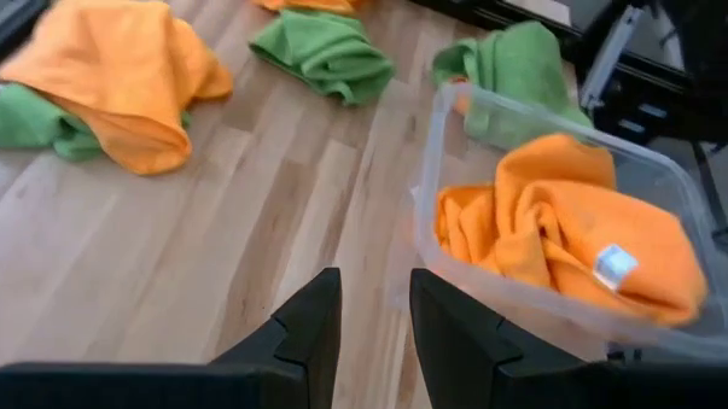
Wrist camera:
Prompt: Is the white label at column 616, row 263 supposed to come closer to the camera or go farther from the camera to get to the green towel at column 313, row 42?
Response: farther

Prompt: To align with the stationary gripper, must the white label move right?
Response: No

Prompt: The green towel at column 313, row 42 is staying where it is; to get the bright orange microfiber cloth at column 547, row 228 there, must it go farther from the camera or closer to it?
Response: farther

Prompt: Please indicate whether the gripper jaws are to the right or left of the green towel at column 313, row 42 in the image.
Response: right

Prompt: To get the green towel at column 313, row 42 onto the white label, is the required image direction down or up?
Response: down

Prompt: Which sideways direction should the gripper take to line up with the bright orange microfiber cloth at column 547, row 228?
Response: right

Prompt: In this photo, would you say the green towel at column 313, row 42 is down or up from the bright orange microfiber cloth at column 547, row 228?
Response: up

